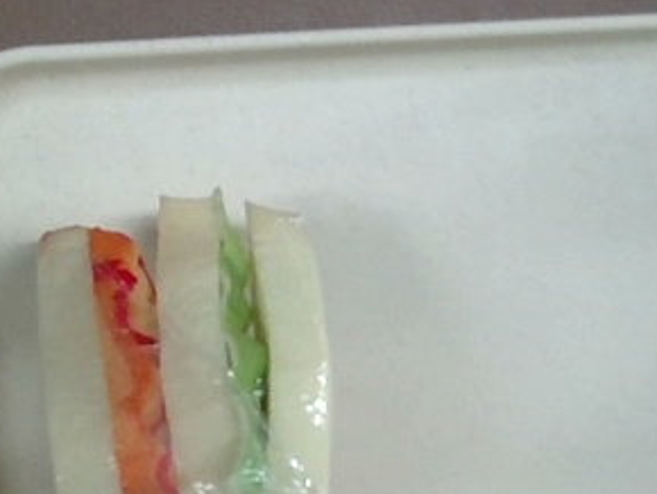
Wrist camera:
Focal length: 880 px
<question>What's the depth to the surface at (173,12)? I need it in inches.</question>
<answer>Roughly 8.2 inches.</answer>
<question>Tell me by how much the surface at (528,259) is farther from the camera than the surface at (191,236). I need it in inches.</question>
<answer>Roughly 2.3 inches.</answer>
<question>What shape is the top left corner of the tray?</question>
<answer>The tray's top left corner is rounded.</answer>
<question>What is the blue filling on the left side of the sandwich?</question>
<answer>It's orange and red, not blue.</answer>
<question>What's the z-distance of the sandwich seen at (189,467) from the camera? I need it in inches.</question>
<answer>Roughly 5.2 inches.</answer>
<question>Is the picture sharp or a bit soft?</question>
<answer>The picture is a bit soft, with fine details slightly blurred.</answer>
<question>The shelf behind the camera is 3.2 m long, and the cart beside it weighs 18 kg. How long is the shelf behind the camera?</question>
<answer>The shelf is 3.2 m long.</answer>
